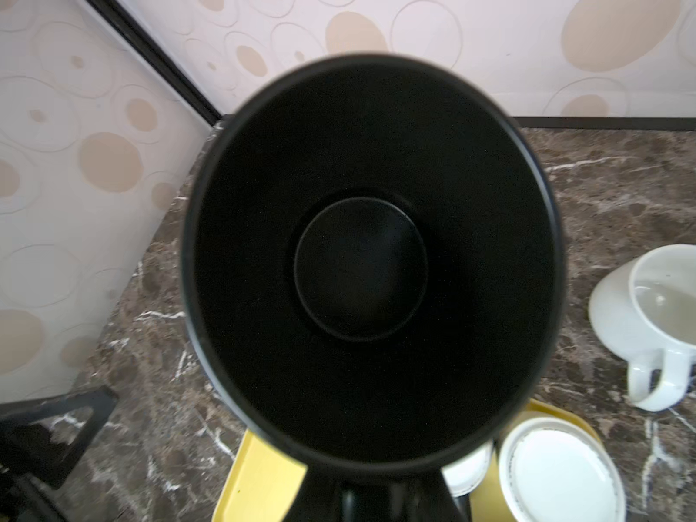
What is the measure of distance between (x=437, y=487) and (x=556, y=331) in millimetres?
41

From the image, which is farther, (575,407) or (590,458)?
(575,407)

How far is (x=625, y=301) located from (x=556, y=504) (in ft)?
0.529

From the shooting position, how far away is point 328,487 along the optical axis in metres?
0.063

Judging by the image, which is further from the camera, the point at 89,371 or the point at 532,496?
the point at 89,371

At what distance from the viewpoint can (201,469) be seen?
0.417 m

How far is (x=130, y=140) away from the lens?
635 millimetres

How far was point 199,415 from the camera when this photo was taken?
448 millimetres

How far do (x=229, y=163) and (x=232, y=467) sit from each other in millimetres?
451

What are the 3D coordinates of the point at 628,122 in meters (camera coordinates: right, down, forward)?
(0.377, -0.175, 0.356)

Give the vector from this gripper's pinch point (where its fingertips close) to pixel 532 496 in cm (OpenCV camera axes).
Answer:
(13.1, 11.5, 11.3)

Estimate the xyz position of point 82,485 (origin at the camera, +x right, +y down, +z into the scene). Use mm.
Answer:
(-402, 320, 487)

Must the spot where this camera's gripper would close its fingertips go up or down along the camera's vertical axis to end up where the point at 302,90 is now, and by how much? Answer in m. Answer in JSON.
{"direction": "up", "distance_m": 0.084}

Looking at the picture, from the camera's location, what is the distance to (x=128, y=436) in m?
0.485

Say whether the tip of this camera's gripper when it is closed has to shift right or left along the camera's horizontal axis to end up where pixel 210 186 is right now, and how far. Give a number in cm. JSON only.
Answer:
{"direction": "left", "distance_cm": 3.5}

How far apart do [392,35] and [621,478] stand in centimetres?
55.5

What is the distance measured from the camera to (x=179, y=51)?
2.011 ft

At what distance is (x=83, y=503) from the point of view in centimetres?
47.4

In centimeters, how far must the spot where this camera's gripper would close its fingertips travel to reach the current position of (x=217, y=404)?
42.4

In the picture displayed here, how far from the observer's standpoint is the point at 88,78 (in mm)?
566

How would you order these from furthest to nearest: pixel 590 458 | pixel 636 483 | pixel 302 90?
pixel 636 483 > pixel 590 458 > pixel 302 90

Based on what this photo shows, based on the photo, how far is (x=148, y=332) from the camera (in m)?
0.550

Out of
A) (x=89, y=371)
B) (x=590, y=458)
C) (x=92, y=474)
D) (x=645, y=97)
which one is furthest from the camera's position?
(x=89, y=371)

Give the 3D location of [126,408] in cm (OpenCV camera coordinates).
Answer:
(-35.3, 22.3, 50.7)

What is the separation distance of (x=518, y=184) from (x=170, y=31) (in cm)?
73.7

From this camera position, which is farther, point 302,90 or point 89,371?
point 89,371

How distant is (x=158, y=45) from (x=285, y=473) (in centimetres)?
76.0
